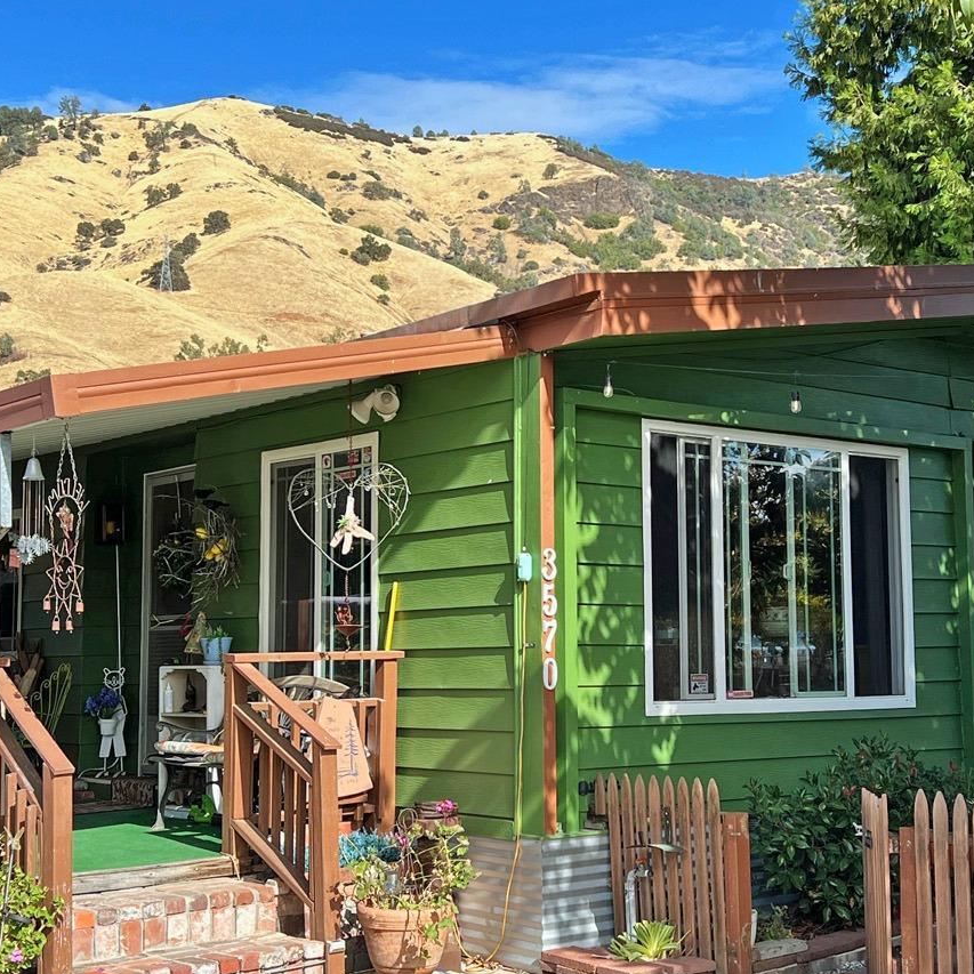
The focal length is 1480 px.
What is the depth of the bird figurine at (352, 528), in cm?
778.1
